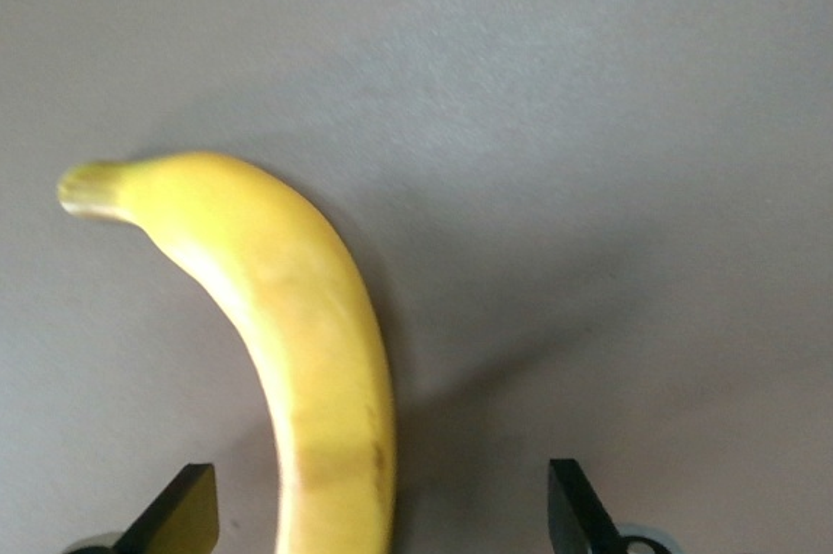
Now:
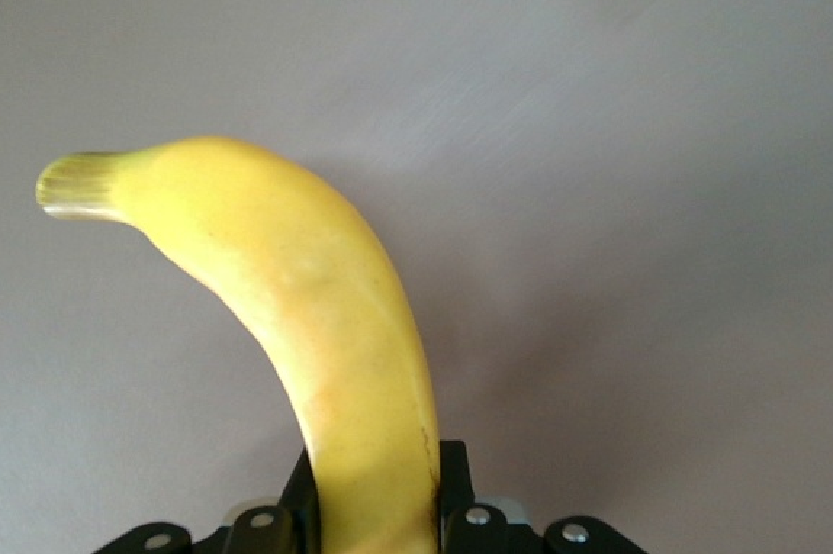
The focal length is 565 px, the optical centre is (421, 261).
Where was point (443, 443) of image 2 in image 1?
on the gripper
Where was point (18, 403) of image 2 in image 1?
out of view
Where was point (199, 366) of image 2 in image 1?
[132, 288]
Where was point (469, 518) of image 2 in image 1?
on the gripper
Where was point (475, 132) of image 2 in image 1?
[481, 57]
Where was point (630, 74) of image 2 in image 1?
[666, 13]
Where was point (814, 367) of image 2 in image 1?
[821, 371]
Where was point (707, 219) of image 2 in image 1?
[728, 191]
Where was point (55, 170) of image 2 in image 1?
moved
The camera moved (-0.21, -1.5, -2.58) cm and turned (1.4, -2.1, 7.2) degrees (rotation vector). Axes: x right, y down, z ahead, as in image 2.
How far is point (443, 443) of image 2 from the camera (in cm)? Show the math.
Match in image 1: it moves with the camera, so can't triangulate
Estimated depth ≈ 15.9 cm
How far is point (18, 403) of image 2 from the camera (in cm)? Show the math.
Match in image 1: out of view, so can't triangulate
Estimated depth ≈ 22.3 cm
